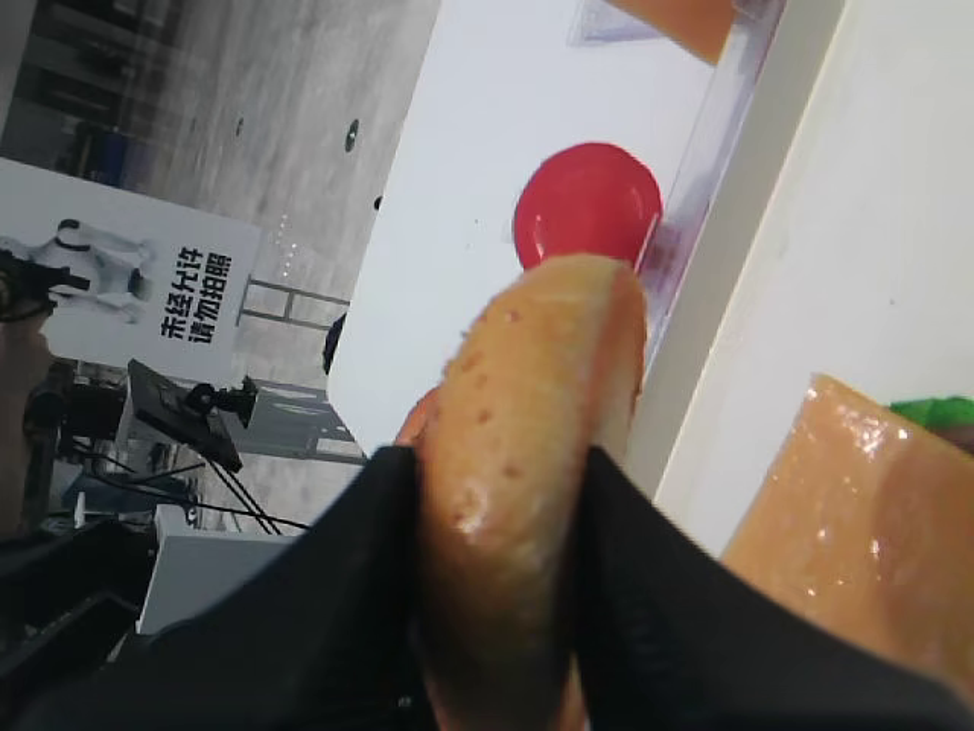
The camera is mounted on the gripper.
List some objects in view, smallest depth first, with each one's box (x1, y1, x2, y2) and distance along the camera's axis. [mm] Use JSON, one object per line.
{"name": "red round lid", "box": [513, 143, 662, 270], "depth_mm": 351}
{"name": "clear plastic tray", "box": [569, 0, 660, 46], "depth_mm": 480}
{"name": "black monitor", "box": [128, 359, 242, 474], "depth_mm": 1163}
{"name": "white sign", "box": [0, 160, 262, 382], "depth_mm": 2594}

